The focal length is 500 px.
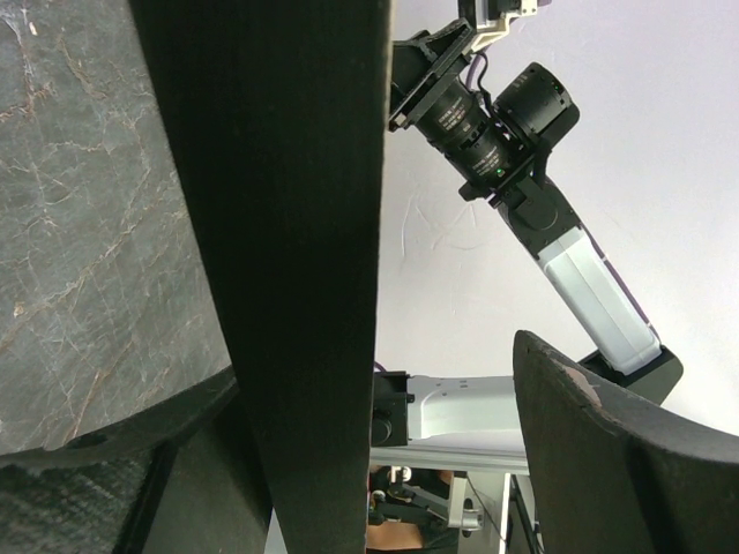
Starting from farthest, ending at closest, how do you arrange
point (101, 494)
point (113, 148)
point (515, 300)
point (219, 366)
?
point (515, 300) > point (219, 366) > point (113, 148) > point (101, 494)

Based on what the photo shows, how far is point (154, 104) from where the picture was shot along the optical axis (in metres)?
0.245

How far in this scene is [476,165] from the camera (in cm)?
46.8

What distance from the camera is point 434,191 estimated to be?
0.810 metres

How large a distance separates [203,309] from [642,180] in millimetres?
733

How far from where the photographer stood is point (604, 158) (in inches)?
30.50

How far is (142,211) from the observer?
0.797 ft

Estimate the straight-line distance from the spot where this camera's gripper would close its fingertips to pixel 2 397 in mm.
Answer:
128

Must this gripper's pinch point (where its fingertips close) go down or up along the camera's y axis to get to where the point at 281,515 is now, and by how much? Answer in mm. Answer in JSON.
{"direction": "down", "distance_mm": 27}

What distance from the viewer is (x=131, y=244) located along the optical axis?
236 millimetres

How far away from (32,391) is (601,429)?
7.24 inches

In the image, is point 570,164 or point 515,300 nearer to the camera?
point 570,164

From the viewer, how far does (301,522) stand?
0.334ft

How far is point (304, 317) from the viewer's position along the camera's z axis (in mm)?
68

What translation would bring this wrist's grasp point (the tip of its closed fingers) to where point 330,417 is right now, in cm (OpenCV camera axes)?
(-1.7, 0.4, -6.7)

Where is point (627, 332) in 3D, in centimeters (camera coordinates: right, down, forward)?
(26.9, 5.8, 49.9)

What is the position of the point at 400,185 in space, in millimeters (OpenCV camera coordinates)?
(51, -149, 811)

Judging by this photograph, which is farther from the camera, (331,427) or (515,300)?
(515,300)

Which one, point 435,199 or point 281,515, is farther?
point 435,199

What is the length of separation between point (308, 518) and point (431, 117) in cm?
39.0

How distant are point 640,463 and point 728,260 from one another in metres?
0.938

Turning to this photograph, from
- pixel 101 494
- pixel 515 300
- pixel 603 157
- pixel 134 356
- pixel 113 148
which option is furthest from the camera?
pixel 515 300

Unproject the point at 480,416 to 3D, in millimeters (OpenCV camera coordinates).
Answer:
(129, 160, 564)

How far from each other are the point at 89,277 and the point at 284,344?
168 millimetres

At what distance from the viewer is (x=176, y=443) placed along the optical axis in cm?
7.5

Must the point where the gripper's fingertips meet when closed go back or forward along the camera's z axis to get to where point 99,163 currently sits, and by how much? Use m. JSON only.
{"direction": "forward", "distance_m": 0.058}

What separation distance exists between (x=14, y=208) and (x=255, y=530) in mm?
129
